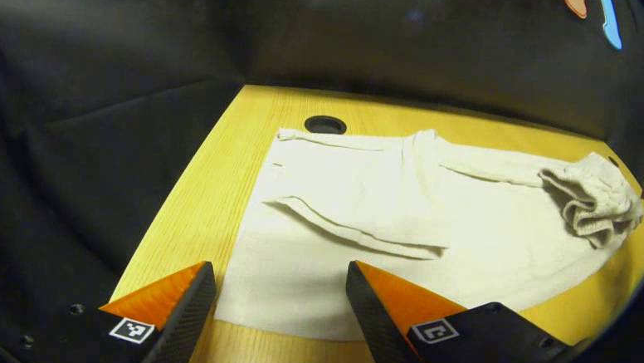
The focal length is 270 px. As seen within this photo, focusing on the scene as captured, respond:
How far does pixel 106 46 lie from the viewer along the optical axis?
22.3 cm

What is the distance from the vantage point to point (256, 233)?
0.199m

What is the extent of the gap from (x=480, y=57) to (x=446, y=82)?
0.268ft

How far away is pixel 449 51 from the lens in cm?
33.2

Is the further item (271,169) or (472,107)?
(472,107)

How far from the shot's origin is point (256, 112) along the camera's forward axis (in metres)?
0.360

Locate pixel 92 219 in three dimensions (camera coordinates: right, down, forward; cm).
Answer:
(-39.5, 9.2, 33.4)

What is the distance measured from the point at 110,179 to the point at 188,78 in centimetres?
23.3

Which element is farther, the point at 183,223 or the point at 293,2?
the point at 293,2

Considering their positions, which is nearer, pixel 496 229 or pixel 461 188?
pixel 496 229

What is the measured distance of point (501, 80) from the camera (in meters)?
0.365

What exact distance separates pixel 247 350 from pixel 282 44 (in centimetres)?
40.8

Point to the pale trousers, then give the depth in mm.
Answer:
(418, 224), 220 mm

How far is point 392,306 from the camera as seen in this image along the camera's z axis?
0.102 metres

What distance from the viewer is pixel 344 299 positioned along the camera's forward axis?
0.541 feet

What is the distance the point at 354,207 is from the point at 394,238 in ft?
0.156

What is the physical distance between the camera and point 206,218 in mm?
202

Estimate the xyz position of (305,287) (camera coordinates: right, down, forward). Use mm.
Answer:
(-9, 83, 169)

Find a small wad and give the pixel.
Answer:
(593, 203)
